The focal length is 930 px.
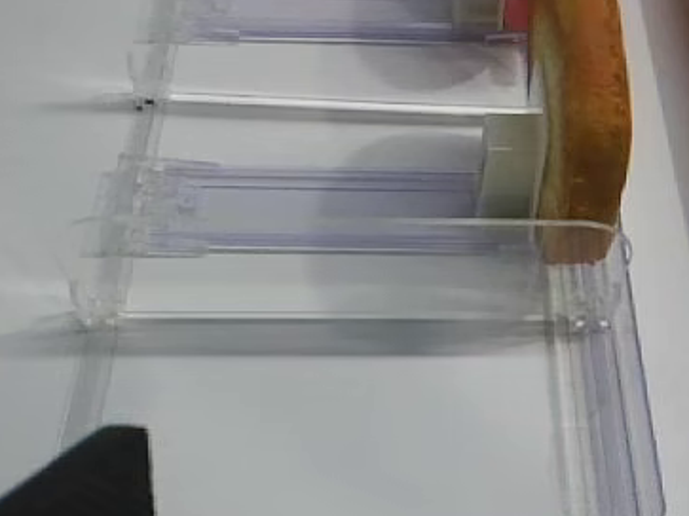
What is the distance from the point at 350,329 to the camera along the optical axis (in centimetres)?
32.1

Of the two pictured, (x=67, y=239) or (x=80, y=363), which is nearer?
(x=80, y=363)

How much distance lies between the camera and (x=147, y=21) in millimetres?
416

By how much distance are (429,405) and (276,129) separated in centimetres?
13.5

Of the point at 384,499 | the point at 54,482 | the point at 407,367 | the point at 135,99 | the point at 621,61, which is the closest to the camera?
the point at 54,482

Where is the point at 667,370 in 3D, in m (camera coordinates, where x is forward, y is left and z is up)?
(0.307, -0.109, -0.038)

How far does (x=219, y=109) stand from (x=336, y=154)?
0.177 ft

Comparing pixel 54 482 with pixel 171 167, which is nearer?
pixel 54 482

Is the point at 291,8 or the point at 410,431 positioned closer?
the point at 410,431

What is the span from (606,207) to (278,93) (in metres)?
0.166

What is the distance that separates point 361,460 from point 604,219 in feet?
0.350

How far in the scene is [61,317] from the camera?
12.97 inches

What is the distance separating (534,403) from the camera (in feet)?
0.991

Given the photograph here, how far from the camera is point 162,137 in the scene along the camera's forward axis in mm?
376

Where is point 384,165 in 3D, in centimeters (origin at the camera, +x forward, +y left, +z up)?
(36.3, -1.6, 3.6)

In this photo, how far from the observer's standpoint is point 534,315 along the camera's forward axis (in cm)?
32.1

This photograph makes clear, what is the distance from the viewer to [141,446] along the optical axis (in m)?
0.118

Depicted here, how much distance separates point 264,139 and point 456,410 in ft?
0.456

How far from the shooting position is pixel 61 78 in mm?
397

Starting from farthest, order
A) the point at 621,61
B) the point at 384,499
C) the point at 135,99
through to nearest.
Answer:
the point at 135,99, the point at 384,499, the point at 621,61

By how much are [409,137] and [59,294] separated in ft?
0.471

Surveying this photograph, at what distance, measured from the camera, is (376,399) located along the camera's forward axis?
12.04 inches

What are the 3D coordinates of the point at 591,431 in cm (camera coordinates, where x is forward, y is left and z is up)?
(29.5, -8.0, -5.6)
